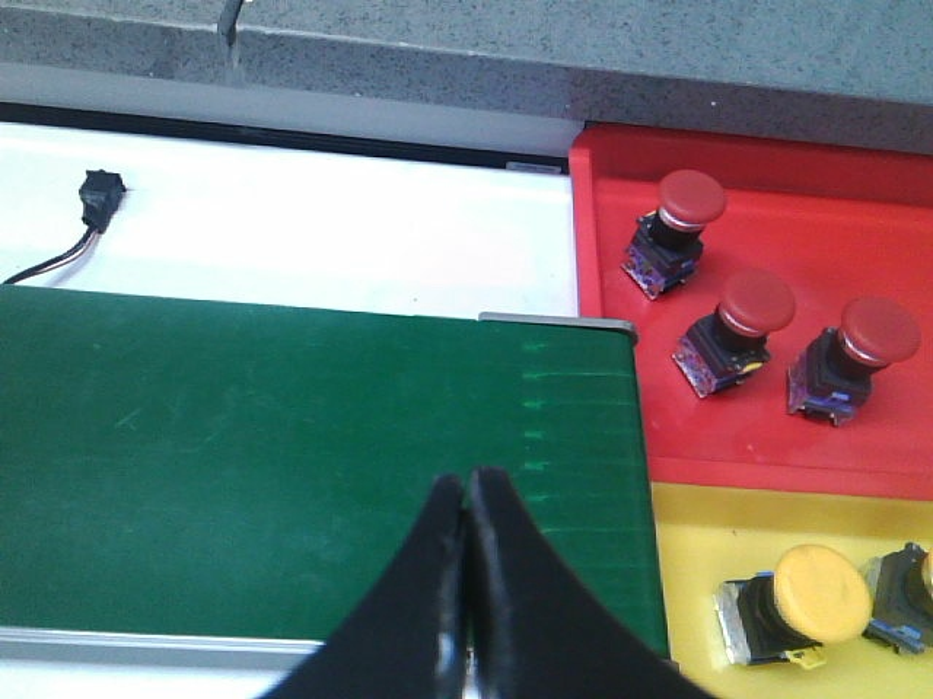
1. In the wrist-mounted camera's frame, is an up or a down shift needed to point at the yellow button at (x=821, y=593)? Use a full sentence.
It has to go down to point at the yellow button at (x=821, y=593).
2. my fingertips and the red button at (x=691, y=195), less than 20 centimeters apart? (Y/N)
N
3. how far left right up down to get on the yellow tray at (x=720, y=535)
Measure in cm. Tell me briefly.
12.8 centimeters right and 15.7 centimeters down, then it's aligned.
4. Going 25 centimeters along the direction the fingers point: short of the yellow button at (x=821, y=593) still? (Y/N)
N
5. Would moving the gripper 30 centimeters in its pointing direction leave it still before the yellow tray? (Y/N)
N
6. What is the separation between the fingertips and the green conveyor belt in cm? Tell me briefly.
21.1 centimeters, roughly.
